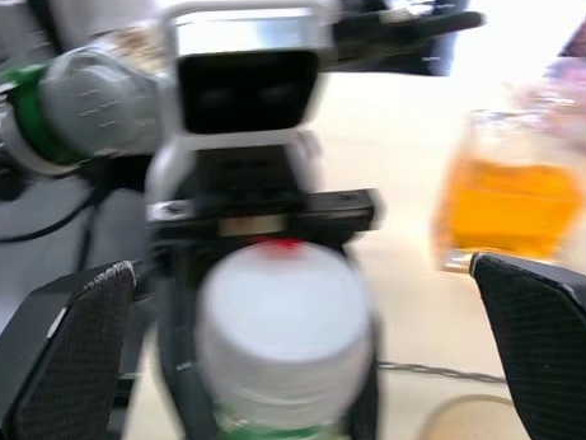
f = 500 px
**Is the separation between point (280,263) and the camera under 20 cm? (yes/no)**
yes

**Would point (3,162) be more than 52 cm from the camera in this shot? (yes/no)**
no

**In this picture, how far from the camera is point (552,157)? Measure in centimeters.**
36.5 cm

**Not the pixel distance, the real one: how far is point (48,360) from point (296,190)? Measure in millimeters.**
114 mm

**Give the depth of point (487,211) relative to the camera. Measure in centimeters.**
39.0 cm

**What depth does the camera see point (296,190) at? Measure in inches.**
6.6 in

